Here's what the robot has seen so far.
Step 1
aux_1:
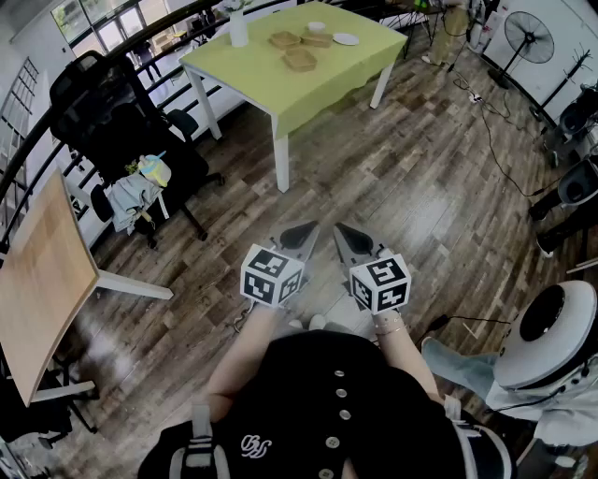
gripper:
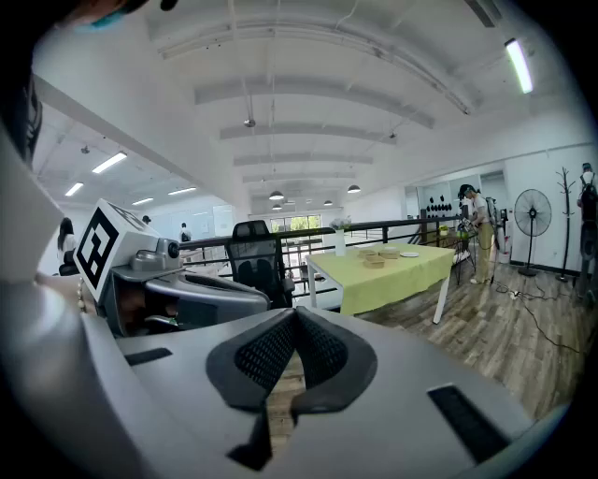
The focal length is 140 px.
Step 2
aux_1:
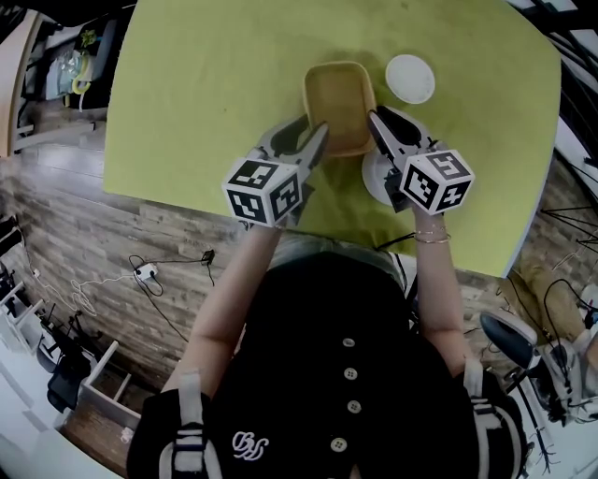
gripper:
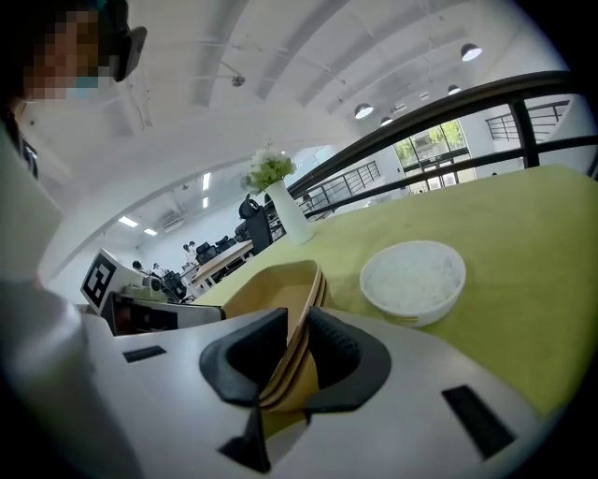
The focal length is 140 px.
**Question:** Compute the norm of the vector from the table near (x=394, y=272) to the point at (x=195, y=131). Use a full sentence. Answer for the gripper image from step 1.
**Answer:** In the real scene, the table near (x=394, y=272) and the point at (x=195, y=131) are separated by 3.74 m, point to point.

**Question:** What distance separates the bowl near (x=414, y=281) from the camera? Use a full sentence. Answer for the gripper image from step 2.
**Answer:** From where the picture was taken, the bowl near (x=414, y=281) is about 0.10 m away.

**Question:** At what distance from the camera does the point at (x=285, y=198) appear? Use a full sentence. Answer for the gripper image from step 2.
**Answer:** Along the camera's viewing axis, the point at (x=285, y=198) is 0.48 m out.

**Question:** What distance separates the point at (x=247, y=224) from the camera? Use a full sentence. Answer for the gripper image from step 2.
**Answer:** The distance from the camera to the point at (x=247, y=224) is 1.41 m.

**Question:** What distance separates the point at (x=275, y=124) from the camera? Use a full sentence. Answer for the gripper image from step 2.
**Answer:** The depth of the point at (x=275, y=124) is 3.04 m.

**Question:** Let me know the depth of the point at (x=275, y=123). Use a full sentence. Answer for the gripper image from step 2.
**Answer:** In camera coordinates, the point at (x=275, y=123) has a depth of 3.05 m.

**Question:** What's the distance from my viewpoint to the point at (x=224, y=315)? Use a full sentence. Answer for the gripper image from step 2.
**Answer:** The range from the camera to the point at (x=224, y=315) is 0.13 m.

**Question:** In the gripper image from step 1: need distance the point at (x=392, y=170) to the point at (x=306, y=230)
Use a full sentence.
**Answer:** From the point at (x=392, y=170) to the point at (x=306, y=230) it is 4.94 m.

